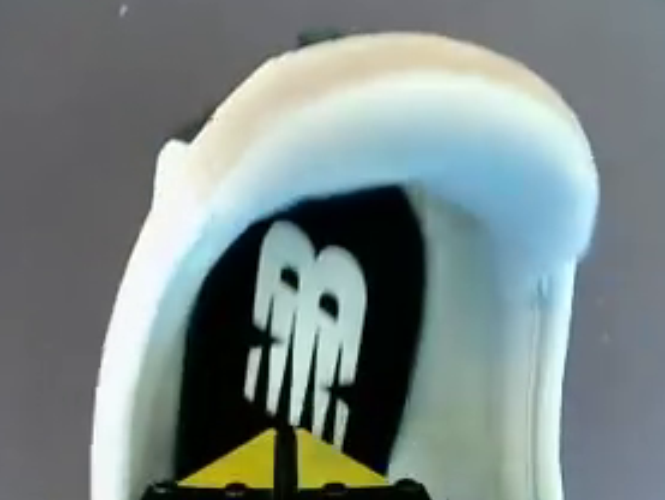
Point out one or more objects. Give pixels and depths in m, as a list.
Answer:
- black insole [303, 306]: 0.121 m

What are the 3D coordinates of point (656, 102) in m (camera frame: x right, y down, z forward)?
(0.152, -0.068, 0.194)

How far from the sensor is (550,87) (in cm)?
18.0

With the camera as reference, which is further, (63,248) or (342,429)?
(63,248)

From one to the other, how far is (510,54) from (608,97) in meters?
0.05

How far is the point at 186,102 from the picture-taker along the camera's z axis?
15.3cm

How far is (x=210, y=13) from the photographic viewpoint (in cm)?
15.4

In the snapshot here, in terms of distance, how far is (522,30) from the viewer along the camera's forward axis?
17.8cm

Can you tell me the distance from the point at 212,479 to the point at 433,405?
0.183 feet

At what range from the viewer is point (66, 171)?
14.6 centimetres

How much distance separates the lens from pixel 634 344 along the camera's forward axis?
0.19m

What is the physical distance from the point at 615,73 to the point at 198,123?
0.576 feet

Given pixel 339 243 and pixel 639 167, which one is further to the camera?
pixel 639 167

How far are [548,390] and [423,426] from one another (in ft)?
0.13

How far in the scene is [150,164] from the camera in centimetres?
15.1

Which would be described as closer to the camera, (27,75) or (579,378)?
(27,75)

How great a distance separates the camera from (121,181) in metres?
0.15

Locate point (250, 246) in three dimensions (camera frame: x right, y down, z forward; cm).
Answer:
(-1.9, -0.1, 12.0)
